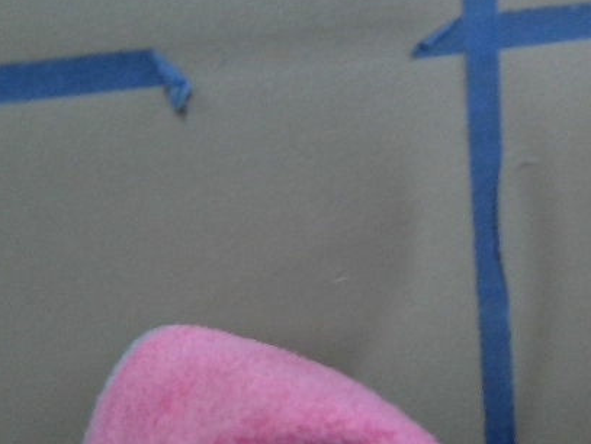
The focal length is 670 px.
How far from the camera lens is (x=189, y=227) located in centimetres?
18.7

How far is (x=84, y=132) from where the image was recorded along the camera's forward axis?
0.597 ft

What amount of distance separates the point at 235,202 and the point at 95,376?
6.3 centimetres

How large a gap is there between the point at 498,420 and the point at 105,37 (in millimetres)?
156

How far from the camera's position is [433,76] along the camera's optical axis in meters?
0.184

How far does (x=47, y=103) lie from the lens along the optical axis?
0.180 meters

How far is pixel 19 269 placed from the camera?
0.611 feet

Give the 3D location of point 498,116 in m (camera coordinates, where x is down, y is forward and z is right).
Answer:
(-0.030, 0.186, 0.057)

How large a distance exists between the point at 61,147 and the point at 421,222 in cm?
10.0

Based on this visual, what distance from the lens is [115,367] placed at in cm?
17.9

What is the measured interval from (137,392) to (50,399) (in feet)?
0.131

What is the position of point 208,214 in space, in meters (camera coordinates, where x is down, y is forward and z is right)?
(-0.002, 0.187, -0.024)

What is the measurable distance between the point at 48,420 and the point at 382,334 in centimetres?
9.8

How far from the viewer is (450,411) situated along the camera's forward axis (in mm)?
199

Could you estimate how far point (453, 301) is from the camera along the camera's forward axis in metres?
0.194

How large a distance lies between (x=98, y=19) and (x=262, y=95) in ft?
0.150

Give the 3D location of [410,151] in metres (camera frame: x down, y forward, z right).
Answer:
(-0.020, 0.187, 0.032)

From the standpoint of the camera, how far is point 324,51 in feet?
0.597
